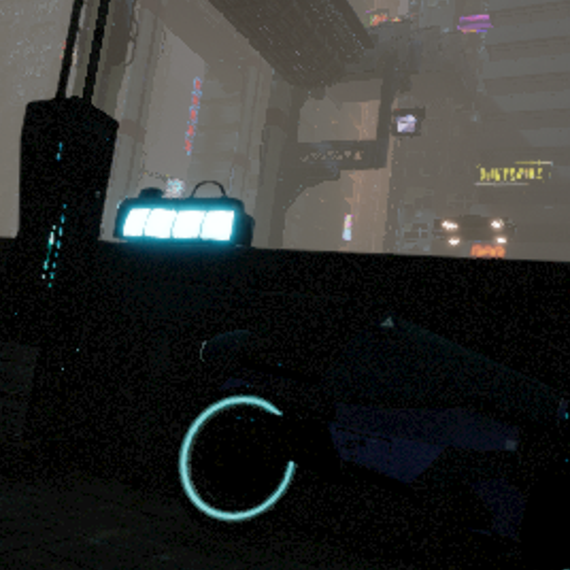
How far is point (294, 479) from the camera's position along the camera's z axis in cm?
412

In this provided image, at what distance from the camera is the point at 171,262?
572 cm

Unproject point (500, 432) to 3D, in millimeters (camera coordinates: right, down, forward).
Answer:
(1097, 770, 3894)

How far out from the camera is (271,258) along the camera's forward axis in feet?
17.6

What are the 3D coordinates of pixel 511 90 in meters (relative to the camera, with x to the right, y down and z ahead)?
(17.50, -15.72, 57.39)

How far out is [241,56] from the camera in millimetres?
60517

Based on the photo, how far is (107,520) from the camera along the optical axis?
421 cm

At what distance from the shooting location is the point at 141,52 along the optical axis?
44125mm

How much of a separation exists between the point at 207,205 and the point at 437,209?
183 feet

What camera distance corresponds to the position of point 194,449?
445 centimetres

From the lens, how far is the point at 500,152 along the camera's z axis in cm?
5692

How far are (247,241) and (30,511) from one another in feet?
8.67

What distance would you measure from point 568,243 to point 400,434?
53669mm

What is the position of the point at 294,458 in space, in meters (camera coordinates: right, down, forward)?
(0.02, 1.00, 4.09)

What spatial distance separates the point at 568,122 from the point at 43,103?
5611 centimetres

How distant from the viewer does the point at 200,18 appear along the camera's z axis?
55.2 metres

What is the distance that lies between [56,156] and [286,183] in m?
33.9
